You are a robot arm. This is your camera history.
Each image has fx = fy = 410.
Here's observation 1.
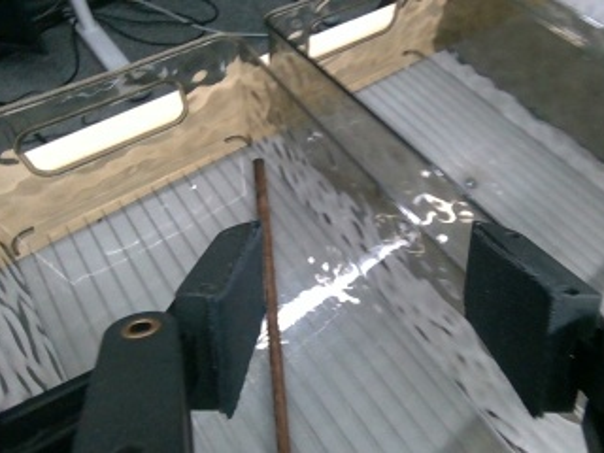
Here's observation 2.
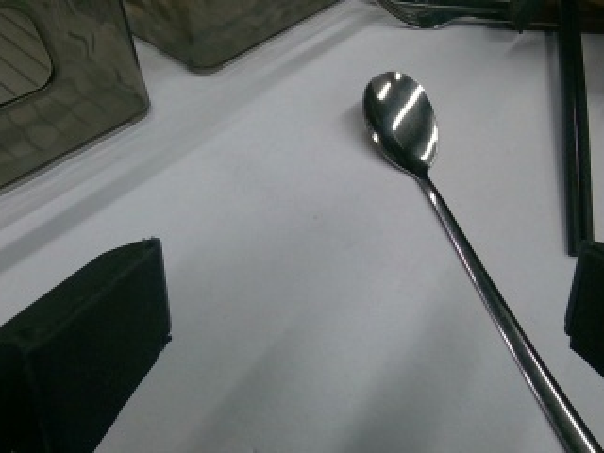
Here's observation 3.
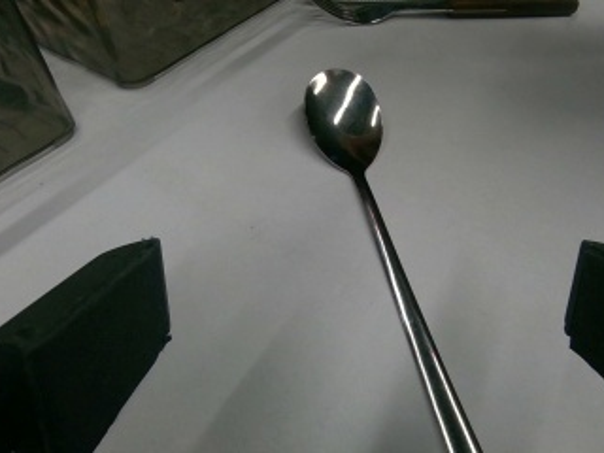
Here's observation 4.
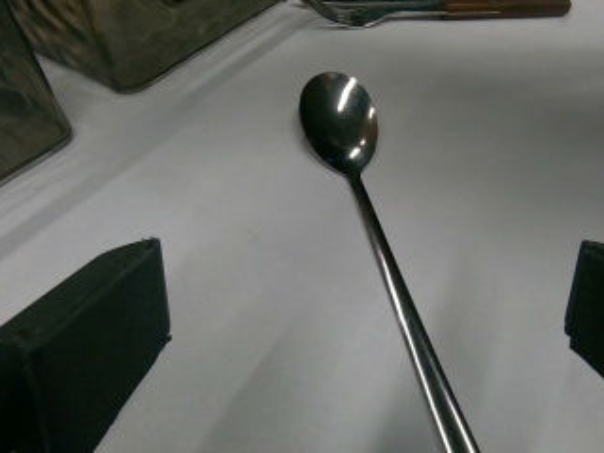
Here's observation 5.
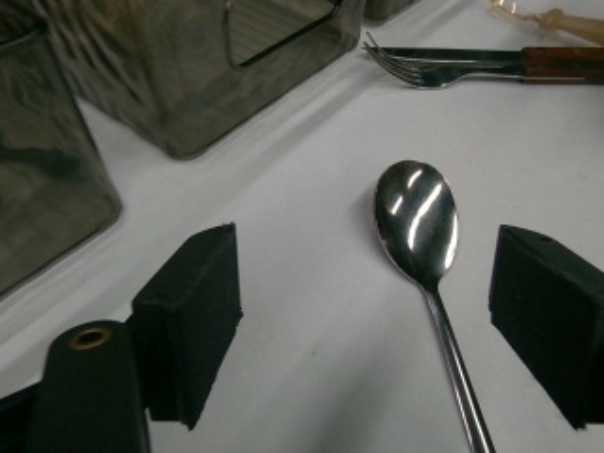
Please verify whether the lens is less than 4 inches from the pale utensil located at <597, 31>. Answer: nope
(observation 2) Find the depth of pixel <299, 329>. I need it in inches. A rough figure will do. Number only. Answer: 5
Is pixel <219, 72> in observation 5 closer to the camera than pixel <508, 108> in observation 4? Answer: yep
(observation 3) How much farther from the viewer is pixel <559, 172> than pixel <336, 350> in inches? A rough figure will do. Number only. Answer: 2
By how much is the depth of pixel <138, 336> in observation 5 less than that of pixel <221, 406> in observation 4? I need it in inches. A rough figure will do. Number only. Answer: 2
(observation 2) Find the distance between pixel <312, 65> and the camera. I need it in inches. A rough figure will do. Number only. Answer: 9
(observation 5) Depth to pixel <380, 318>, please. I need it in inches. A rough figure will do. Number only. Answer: 6
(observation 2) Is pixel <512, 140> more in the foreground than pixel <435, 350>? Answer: nope
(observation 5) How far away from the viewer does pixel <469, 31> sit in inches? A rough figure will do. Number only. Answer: 11
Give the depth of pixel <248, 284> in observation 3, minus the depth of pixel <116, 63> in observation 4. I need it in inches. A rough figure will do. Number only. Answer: -2
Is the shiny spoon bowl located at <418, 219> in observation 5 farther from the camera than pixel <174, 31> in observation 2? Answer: nope
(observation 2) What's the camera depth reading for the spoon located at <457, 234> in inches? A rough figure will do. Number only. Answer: 6
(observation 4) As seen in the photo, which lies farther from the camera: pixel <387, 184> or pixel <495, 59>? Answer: pixel <495, 59>
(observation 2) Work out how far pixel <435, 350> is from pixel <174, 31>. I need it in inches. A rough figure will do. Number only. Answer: 7
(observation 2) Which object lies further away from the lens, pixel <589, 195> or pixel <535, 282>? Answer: pixel <589, 195>
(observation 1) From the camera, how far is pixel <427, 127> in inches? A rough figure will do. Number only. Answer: 12
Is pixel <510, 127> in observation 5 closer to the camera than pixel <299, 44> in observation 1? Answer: yep
